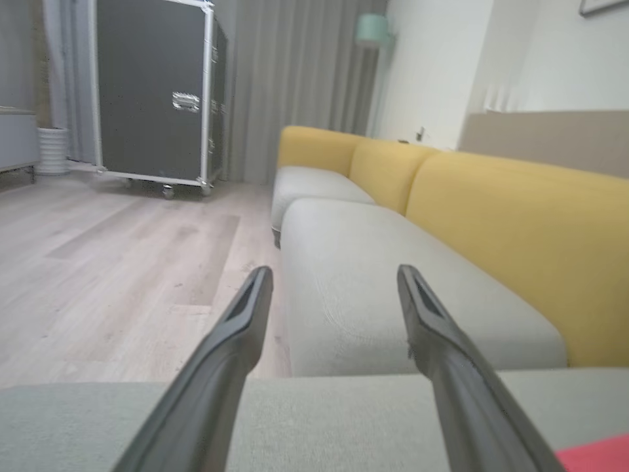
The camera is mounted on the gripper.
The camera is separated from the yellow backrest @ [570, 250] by 28.3 inches.
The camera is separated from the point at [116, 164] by 90.1 inches.
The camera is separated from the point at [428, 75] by 87.0 inches.
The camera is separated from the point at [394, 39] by 116.6 inches.
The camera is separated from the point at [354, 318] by 23.4 inches.
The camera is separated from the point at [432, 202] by 55.1 inches.
